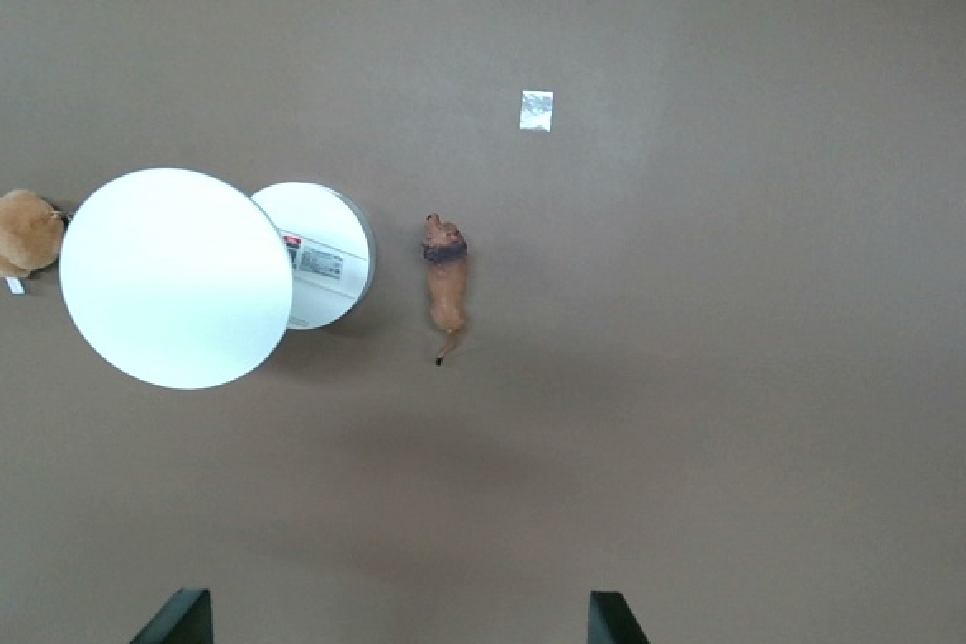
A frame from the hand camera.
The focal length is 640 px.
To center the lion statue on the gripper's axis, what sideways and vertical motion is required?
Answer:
right by 0.6 in / up by 3.8 in
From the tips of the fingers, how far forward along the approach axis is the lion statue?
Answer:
about 13.9 in
